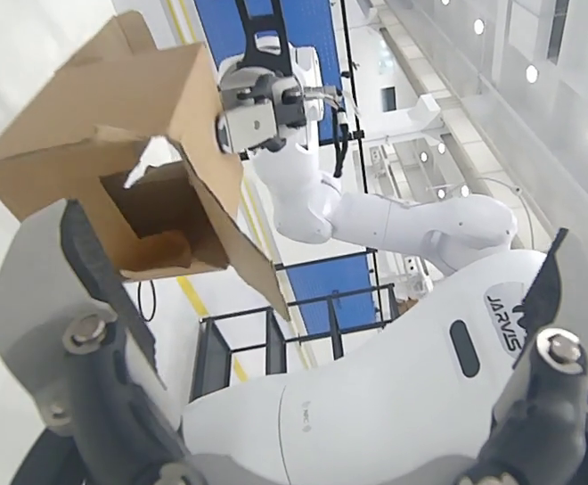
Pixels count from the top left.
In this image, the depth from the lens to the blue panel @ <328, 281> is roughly 4.154 m.
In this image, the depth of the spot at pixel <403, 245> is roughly 0.685 m.
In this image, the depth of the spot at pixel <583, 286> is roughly 0.095 m.
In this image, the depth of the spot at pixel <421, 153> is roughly 6.109 m.
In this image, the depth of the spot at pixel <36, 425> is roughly 0.383 m.
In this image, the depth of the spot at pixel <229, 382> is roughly 2.492 m.
